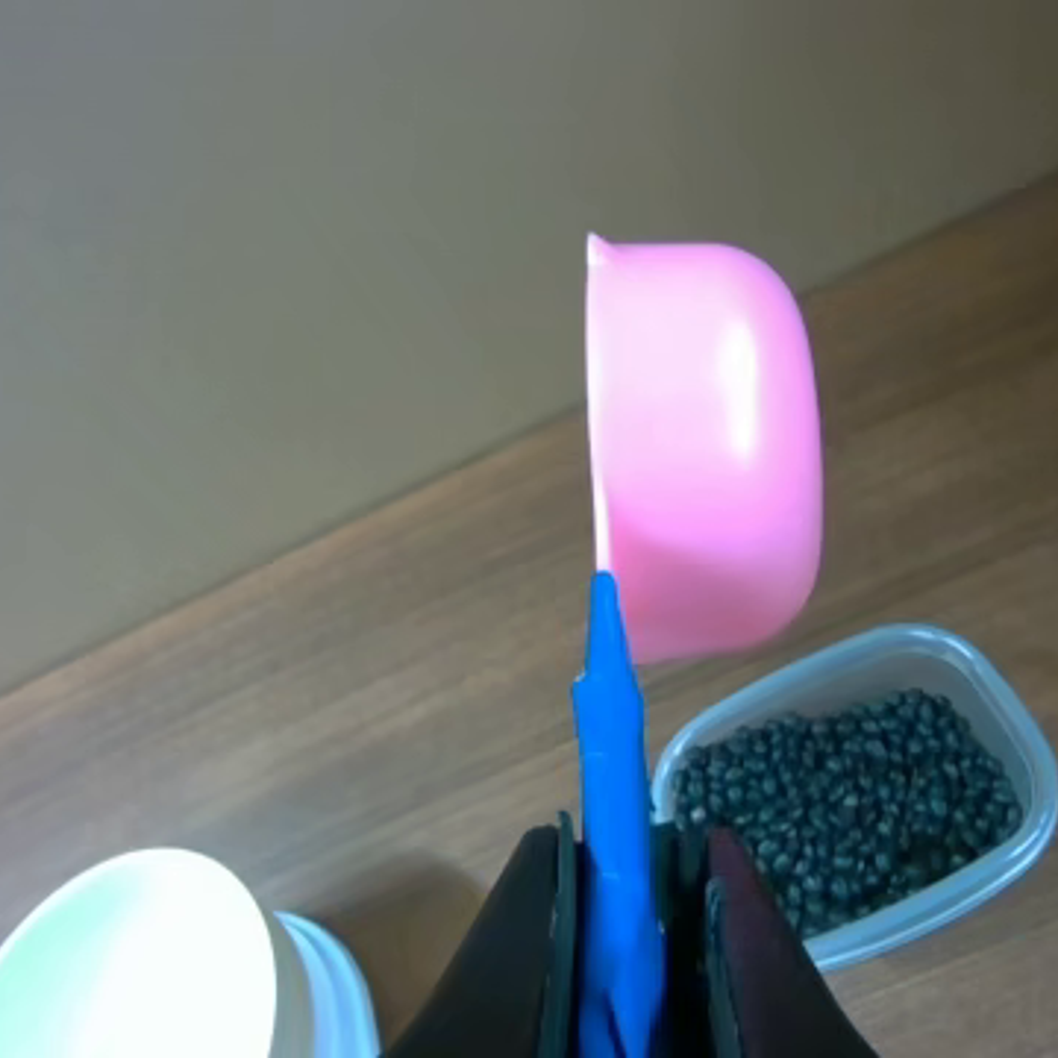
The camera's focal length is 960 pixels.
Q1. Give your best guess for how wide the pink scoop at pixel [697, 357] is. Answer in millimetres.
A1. Best guess: 33 millimetres.

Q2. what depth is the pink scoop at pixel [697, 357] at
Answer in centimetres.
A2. About 13.3 centimetres.

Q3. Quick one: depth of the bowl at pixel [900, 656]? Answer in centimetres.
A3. 42.9 centimetres from the camera.

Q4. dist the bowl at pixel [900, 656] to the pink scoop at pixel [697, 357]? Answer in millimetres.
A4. That's roughly 326 millimetres.

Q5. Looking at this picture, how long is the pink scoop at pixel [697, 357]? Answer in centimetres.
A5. It measures roughly 6.2 centimetres.

